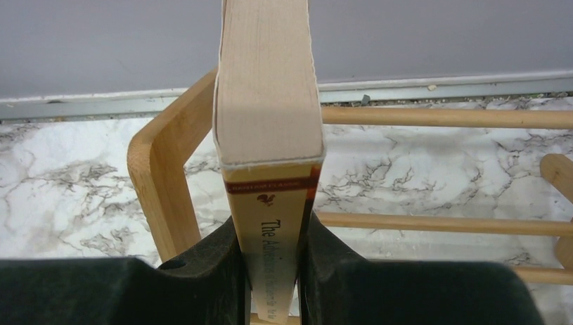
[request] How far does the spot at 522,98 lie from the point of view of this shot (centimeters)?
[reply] About 37.3 cm from the camera.
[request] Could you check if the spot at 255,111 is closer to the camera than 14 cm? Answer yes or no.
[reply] Yes.
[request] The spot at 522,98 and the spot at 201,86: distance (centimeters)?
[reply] Straight line: 39.0 cm.
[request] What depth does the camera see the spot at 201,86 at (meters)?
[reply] I'd estimate 0.201 m.
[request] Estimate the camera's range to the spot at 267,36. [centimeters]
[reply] That's 6.9 cm.
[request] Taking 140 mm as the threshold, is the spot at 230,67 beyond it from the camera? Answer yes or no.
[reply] No.
